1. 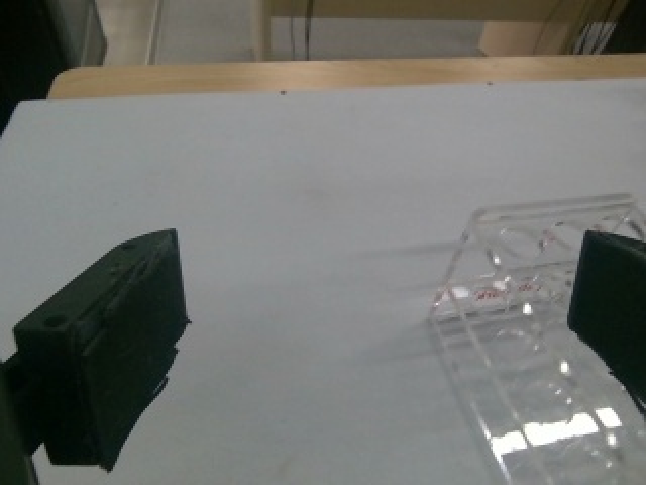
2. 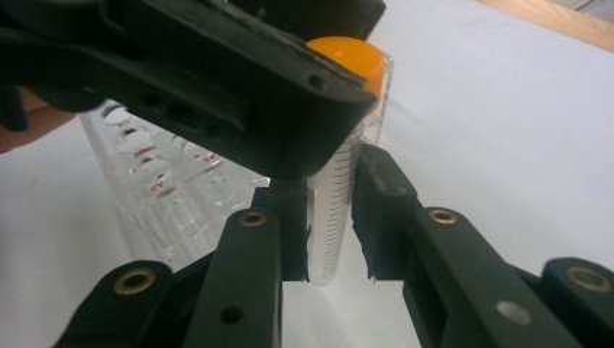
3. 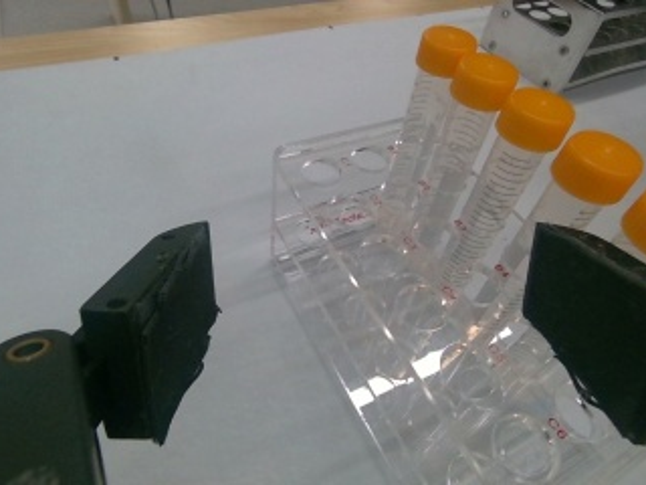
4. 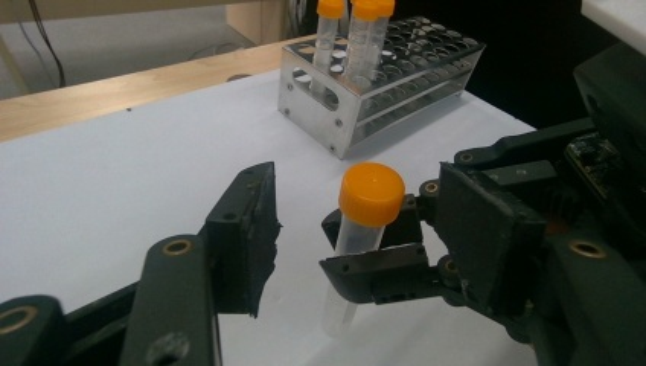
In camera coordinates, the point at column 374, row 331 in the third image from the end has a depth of 15.8 cm.
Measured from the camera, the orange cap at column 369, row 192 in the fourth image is 11.5 cm away.
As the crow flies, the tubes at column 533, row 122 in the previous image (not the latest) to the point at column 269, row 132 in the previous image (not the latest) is 20.9 cm.
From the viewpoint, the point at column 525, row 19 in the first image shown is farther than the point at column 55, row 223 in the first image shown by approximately 136.5 cm.
